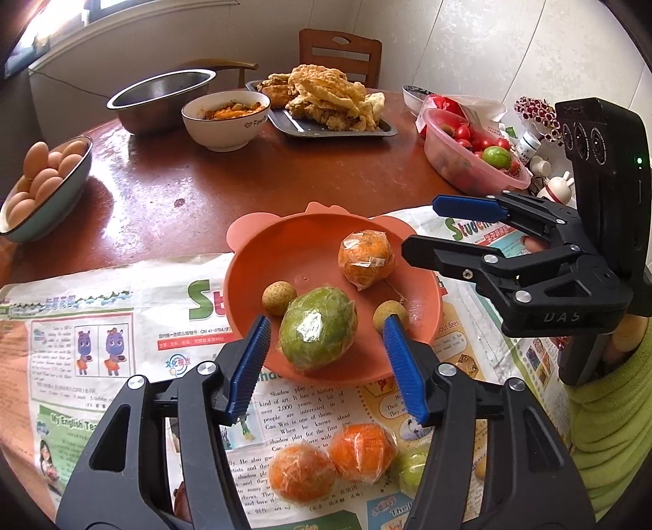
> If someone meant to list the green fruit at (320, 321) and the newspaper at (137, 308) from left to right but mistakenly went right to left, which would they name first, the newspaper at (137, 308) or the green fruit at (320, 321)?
the green fruit
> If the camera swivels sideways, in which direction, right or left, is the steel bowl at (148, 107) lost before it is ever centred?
right
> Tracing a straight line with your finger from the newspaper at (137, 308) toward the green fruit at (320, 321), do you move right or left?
right
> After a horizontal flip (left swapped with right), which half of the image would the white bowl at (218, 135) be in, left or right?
right
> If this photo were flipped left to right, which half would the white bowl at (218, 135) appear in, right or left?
right
